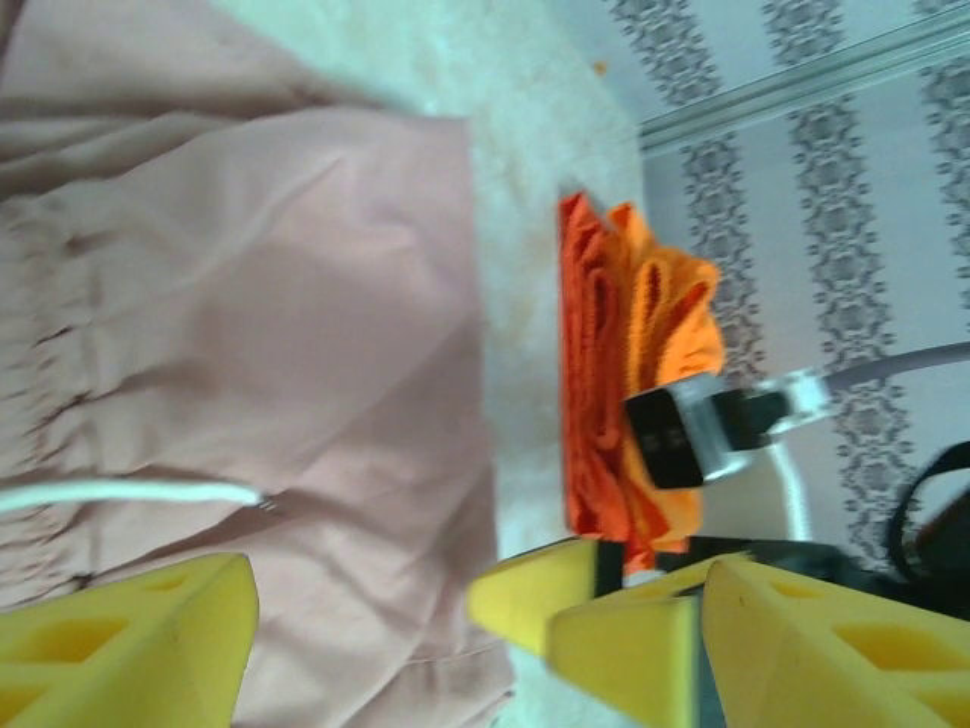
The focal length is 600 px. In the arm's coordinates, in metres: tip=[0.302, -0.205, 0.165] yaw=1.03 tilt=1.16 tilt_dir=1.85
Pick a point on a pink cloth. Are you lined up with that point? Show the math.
Pink cloth: at (240, 287)
Where the gripper would land if lowered vertically: (90, 563)
Gap right in the image ≈ 0.034 m
Gap up in the image ≈ 0.093 m
Image right, in the arm's axes = (cos(yaw), sin(yaw)) = (cos(1.03), sin(1.03)) = (0.515, 0.857)
Image up, in the arm's axes = (-sin(yaw), cos(yaw)) = (-0.857, 0.515)
Move = gap right × image right + gap up × image up = 0.034 × (0.515, 0.857) + 0.093 × (-0.857, 0.515) = (-0.062, 0.077) m
New position = tip + move = (0.302, -0.205) + (-0.062, 0.077) = (0.240, -0.128) m
Length of the move = √((-0.062)² + 0.077²) = 0.099 m
Lined up (within 0.02 m)? 0.099 ≥ 0.02, so no
